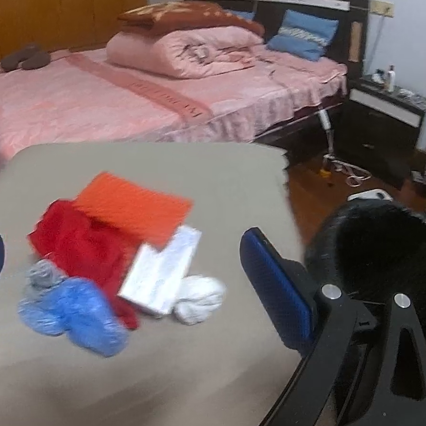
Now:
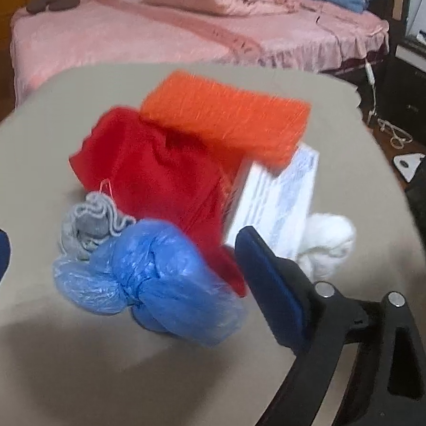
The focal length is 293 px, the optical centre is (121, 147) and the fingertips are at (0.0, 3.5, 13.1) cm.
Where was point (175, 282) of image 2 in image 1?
[88, 316]
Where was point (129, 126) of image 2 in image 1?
[67, 214]
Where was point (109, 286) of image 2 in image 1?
[52, 318]
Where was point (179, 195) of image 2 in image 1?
[96, 262]
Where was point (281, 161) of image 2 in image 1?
[163, 242]
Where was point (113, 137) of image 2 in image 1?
[56, 221]
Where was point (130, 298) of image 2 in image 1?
[65, 325]
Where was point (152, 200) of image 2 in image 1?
[79, 264]
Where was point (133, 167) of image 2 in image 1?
[69, 242]
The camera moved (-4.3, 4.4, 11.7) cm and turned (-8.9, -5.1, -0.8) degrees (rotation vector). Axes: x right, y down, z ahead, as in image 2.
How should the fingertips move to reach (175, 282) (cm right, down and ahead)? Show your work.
Match in image 1: (88, 316)
Lens distortion: too large to triangulate
Depth ≈ 15.7 cm
Right of the camera ≈ 3.1 cm
Down from the camera ≈ 7.9 cm
Offset = (right, down, depth) - fingertips = (3.1, 7.9, 15.7) - (0.0, 3.5, 13.1) = (3.1, 4.4, 2.6) cm
Between the fingers? no
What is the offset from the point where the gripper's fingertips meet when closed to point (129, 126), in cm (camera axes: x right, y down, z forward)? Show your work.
Match in image 1: (67, 214)
Lens distortion: too large to triangulate
Depth ≈ 24.9 cm
Right of the camera = (x - centre x) * depth / focal length = (129 - 121) * 24.9 / 293 = 0.7 cm
Down from the camera = (y - centre y) * depth / focal length = (126 - 147) * 24.9 / 293 = -1.8 cm
Offset = (right, down, depth) - fingertips = (0.7, -1.8, 24.9) - (0.0, 3.5, 13.1) = (0.7, -5.3, 11.8) cm
Between the fingers? no
